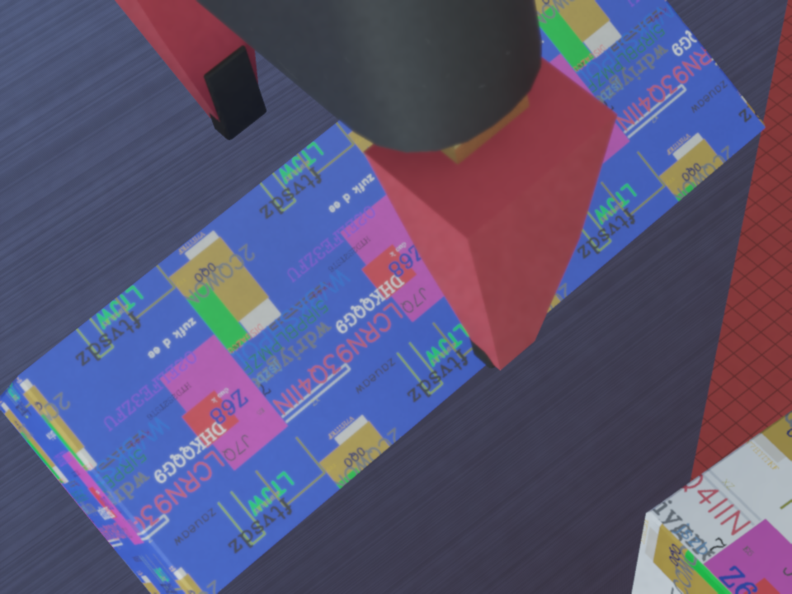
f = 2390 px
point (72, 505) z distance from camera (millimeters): 1092
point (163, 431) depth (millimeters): 559
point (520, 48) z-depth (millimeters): 465
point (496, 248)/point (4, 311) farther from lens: point (4, 311)
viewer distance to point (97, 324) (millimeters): 558
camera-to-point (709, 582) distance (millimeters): 625
